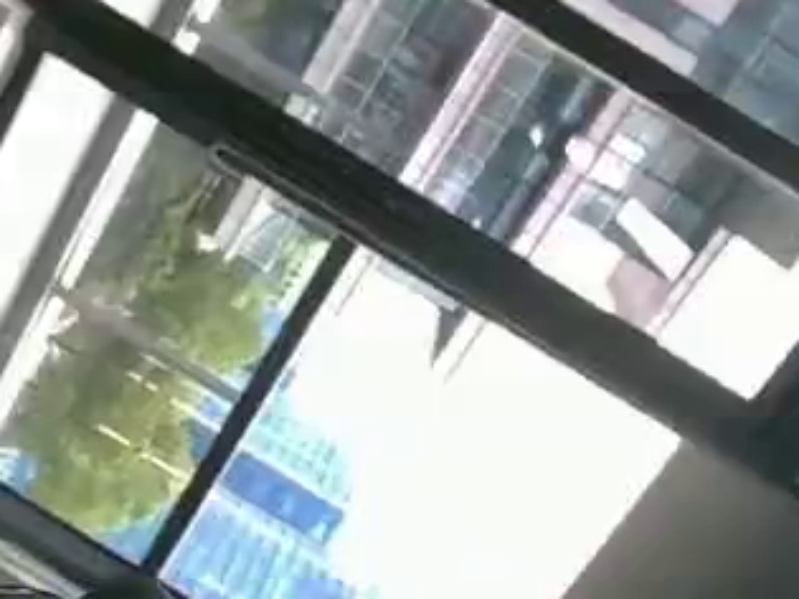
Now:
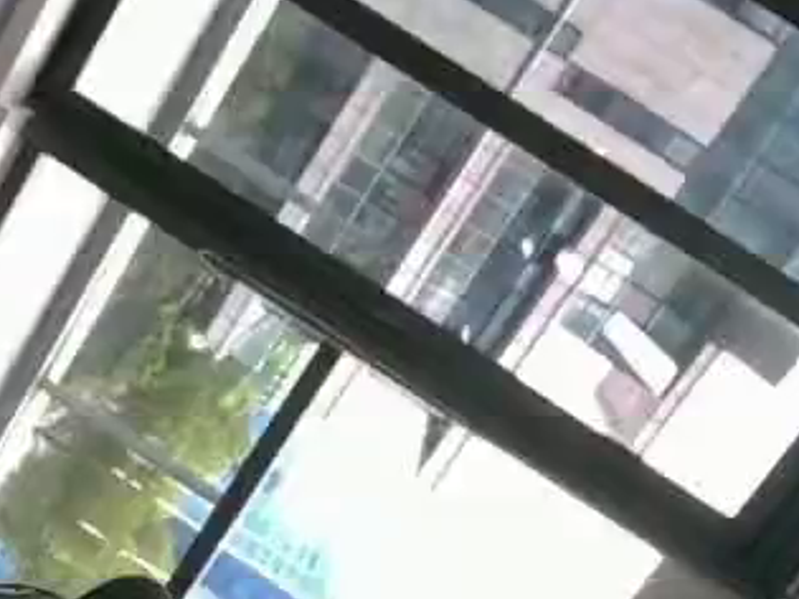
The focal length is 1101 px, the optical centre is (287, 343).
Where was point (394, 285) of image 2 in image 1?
[404, 177]
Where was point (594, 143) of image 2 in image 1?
[606, 23]
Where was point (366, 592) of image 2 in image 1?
[385, 492]
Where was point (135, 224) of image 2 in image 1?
[142, 123]
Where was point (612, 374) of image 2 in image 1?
[624, 262]
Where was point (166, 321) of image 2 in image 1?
[174, 223]
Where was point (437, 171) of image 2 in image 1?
[443, 61]
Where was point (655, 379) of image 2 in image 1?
[668, 265]
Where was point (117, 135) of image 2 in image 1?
[121, 32]
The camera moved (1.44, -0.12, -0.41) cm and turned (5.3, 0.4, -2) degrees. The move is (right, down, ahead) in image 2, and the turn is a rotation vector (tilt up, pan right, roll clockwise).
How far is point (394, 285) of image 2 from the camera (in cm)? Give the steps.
Match in image 1: (404, 177)
Lens distortion: small
Corrected for the turn = (404, 177) rotated by (-5.3, -0.4, 2) degrees = (399, 284)
Parallax in x = 399 - 394 = 5 px, too small to triangulate
Depth ≈ 231.5 cm
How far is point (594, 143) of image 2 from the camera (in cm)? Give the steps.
Match in image 1: (606, 23)
Lens distortion: small
Corrected for the turn = (606, 23) rotated by (-5.3, -0.4, 2) degrees = (600, 142)
Parallax in x = 600 - 594 = 6 px, too small to triangulate
Depth ≈ 227.5 cm
